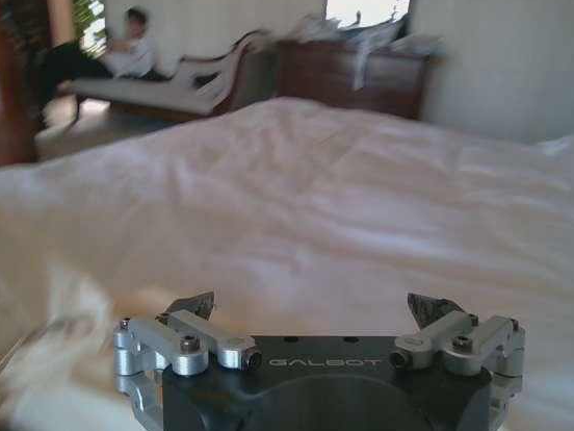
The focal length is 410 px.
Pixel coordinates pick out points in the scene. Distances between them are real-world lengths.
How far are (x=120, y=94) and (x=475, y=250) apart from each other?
3606mm

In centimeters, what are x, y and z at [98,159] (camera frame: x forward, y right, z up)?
(83.3, -38.7, 11.4)

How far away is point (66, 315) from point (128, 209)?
0.28 metres

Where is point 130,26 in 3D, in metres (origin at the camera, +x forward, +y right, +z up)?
(4.053, -1.576, 1.904)

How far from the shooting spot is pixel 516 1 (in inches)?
114.68

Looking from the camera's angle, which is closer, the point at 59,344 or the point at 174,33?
the point at 59,344

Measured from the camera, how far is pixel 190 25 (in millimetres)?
3885

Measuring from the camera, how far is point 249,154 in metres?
0.94

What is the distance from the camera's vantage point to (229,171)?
31.52 inches

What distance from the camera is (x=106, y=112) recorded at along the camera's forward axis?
428.6 centimetres

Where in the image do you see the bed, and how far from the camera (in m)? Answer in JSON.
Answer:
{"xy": [359, 184], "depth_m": 0.814}

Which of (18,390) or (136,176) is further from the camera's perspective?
(136,176)

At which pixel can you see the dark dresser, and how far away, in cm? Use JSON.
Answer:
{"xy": [348, 79], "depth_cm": 306.2}

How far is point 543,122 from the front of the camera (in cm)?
310.9

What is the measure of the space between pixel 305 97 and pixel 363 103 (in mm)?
468

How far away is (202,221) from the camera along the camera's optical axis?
617 mm

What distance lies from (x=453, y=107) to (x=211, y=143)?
2863mm

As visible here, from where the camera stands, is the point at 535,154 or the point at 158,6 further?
the point at 158,6

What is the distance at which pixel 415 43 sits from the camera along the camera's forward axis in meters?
2.85
